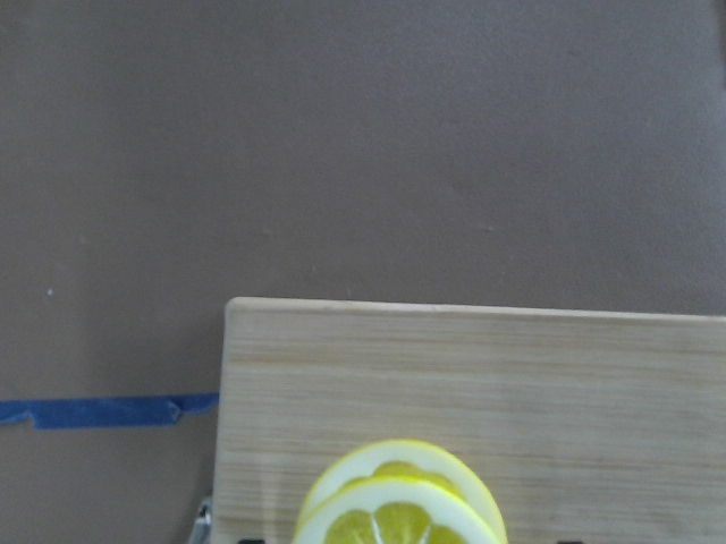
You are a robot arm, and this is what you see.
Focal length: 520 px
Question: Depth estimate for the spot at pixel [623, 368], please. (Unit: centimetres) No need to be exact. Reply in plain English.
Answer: The spot at pixel [623, 368] lies at roughly 15 cm from the camera.

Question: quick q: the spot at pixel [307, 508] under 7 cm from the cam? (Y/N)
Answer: N.

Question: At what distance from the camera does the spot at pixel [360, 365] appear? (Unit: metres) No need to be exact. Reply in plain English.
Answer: Seen from the camera, the spot at pixel [360, 365] lies at a depth of 0.16 m.

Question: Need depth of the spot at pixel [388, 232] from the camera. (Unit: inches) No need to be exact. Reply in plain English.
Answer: Seen from the camera, the spot at pixel [388, 232] lies at a depth of 7 in.

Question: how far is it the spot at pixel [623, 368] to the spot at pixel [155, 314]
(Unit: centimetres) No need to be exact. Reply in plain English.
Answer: The actual distance between the spot at pixel [623, 368] and the spot at pixel [155, 314] is close to 15 cm.

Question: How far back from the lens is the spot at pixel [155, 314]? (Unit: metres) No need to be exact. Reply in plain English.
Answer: The camera sees the spot at pixel [155, 314] at a depth of 0.18 m.

